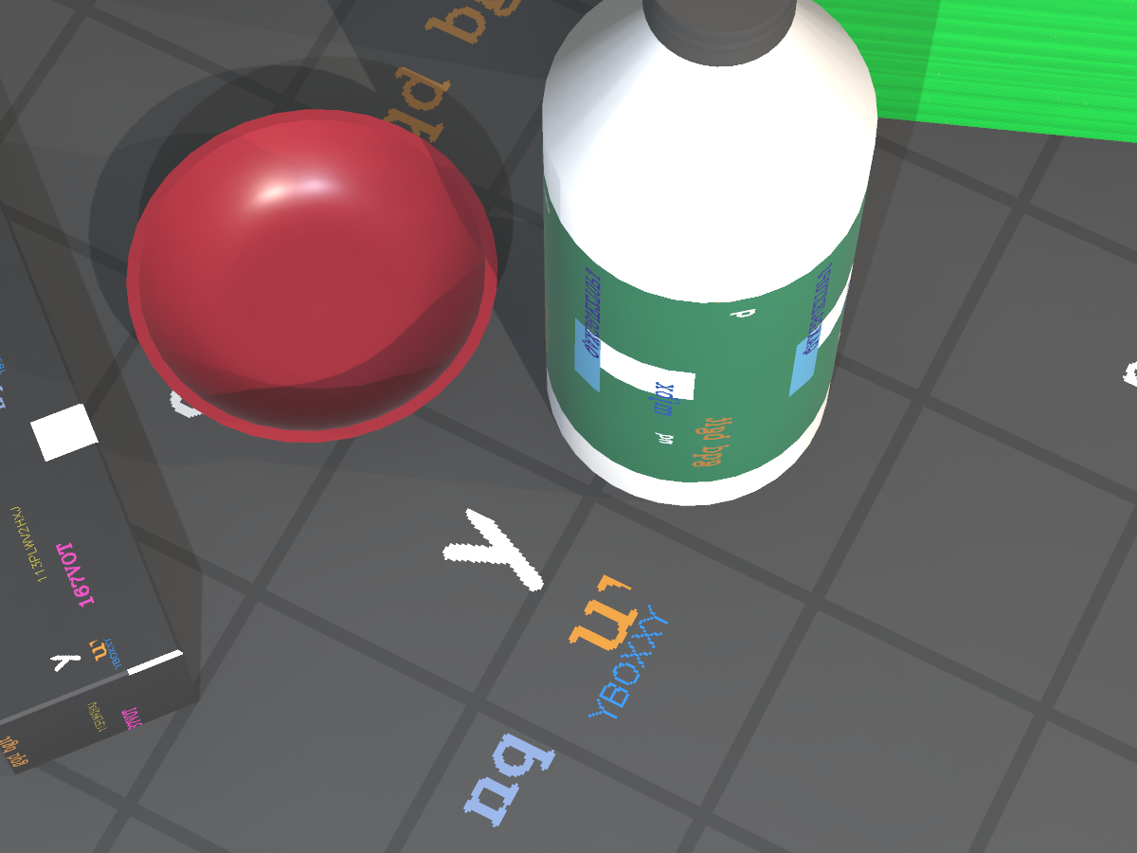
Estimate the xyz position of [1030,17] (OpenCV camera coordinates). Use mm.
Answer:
(110, -97, 749)

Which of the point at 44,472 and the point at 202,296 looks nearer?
the point at 44,472

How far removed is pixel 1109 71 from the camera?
2.519 ft

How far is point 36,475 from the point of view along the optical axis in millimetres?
723

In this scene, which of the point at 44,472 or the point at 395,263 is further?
the point at 395,263

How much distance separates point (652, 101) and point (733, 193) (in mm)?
25

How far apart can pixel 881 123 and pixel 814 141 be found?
0.571 feet

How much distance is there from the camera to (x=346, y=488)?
2.496ft

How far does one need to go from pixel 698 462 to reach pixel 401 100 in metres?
0.136

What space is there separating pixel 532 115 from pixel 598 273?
0.487ft

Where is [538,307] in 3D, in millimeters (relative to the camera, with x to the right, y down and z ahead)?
(-7, -30, 780)

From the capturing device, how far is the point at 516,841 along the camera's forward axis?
72.6 centimetres

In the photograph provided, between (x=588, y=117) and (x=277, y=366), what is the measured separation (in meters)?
0.161

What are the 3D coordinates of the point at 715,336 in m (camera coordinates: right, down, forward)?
(0.031, -0.019, 0.670)

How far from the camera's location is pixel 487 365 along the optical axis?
0.774 meters

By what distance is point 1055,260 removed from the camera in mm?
785

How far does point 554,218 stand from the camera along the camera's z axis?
2.188 ft

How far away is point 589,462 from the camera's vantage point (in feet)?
2.491

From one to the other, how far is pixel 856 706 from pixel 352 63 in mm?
212

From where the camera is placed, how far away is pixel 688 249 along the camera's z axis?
636 millimetres
